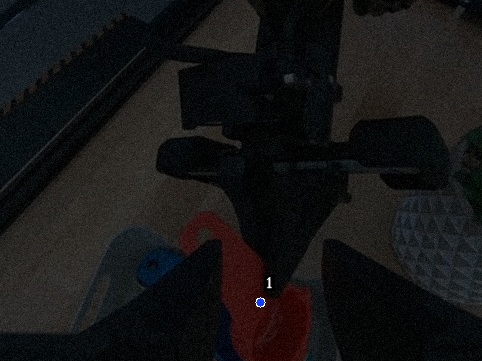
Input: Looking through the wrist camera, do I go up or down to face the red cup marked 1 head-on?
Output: down
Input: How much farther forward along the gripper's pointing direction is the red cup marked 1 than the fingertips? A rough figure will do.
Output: around 0.10m
